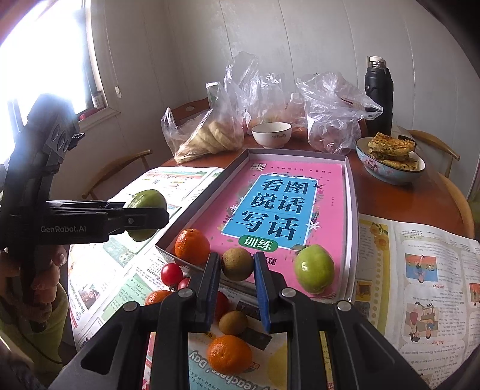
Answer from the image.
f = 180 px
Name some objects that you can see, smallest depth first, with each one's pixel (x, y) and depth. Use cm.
1. red cherry tomato: [222, 306]; 16.0 cm
2. red cherry tomato: [171, 274]; 19.7 cm
3. newspaper: [101, 275]; 23.2 cm
4. pink book: [276, 209]; 27.3 cm
5. clear plastic bag: [334, 107]; 34.2 cm
6. white bowl: [275, 135]; 43.6 cm
7. clear plastic bag: [242, 80]; 45.0 cm
8. clear plastic bag: [218, 129]; 49.0 cm

